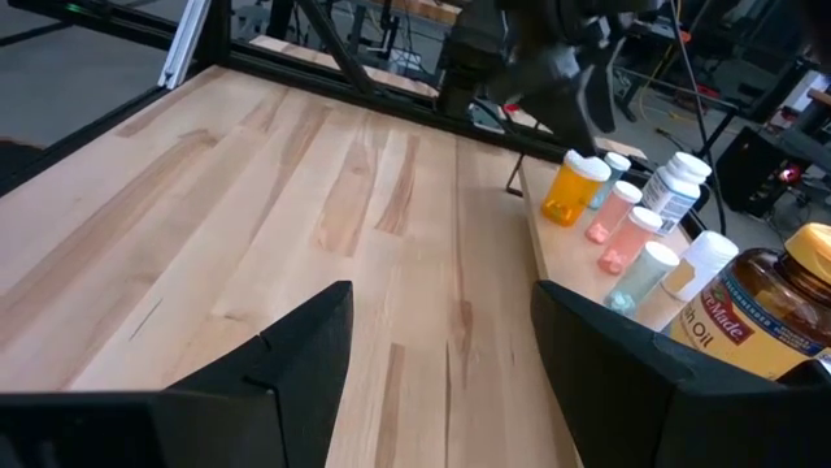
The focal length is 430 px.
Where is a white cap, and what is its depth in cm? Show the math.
Position in the image: (592, 169)
Edge pixels: (565, 160), (610, 174)
Apparent span = √((610 − 565)² + (174 − 160)²) = 47 px
True span ≈ 4.4 cm
Distance = focal length × true span / apparent span = 430 × 4.4 / 47 = 40.3 cm
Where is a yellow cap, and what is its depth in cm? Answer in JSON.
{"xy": [809, 245], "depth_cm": 22.0}
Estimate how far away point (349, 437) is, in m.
0.26
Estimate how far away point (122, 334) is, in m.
0.27
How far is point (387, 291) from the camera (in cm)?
36.0
